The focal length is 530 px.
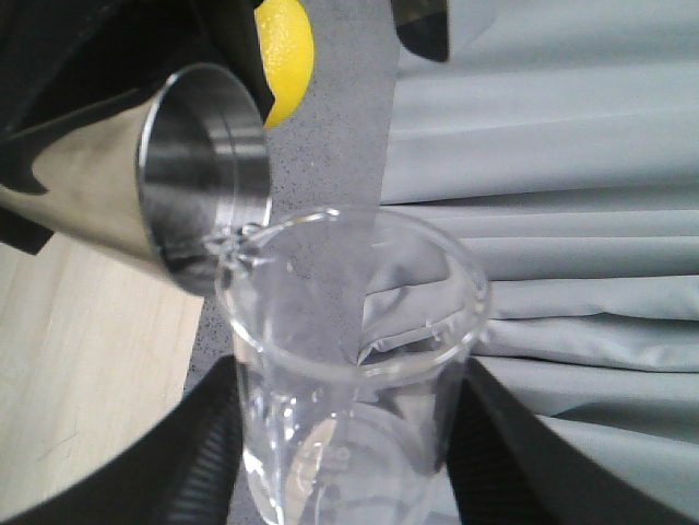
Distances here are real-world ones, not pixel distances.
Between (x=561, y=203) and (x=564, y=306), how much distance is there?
14.6cm

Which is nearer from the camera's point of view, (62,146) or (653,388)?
(62,146)

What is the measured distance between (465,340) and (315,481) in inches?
1.69

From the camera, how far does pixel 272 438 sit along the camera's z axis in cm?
10.3

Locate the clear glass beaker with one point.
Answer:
(351,360)

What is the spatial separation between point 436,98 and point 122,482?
2.336 ft

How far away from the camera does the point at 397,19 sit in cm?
16.2

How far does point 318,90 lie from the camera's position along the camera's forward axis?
0.506 meters

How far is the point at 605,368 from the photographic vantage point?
52.4 centimetres

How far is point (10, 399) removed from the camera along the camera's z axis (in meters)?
0.208

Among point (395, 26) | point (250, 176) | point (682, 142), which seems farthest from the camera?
point (682, 142)

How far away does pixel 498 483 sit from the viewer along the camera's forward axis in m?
0.085

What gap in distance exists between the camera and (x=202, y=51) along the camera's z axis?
16.1 centimetres

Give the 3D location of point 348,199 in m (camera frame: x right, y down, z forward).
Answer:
(-0.004, -0.056, 0.583)

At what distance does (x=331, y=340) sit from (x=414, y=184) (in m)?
0.557

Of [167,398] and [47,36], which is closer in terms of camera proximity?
[47,36]

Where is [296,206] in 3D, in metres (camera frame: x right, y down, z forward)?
(-0.049, -0.039, 0.467)

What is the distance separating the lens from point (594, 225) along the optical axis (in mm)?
572
